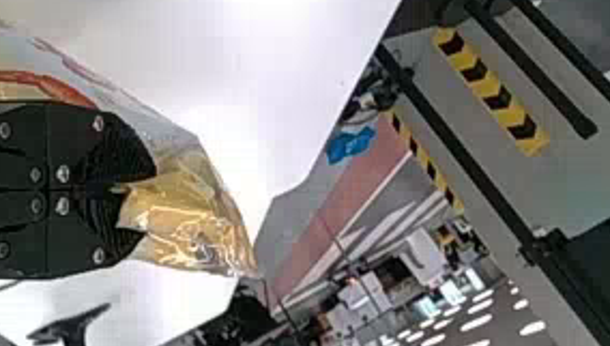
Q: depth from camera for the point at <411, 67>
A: Approximately 2.64 m
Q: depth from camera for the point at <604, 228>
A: Approximately 1.41 m
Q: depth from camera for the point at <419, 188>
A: Approximately 5.97 m
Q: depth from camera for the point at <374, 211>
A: Approximately 5.69 m
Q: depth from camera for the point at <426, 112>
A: Approximately 1.68 m
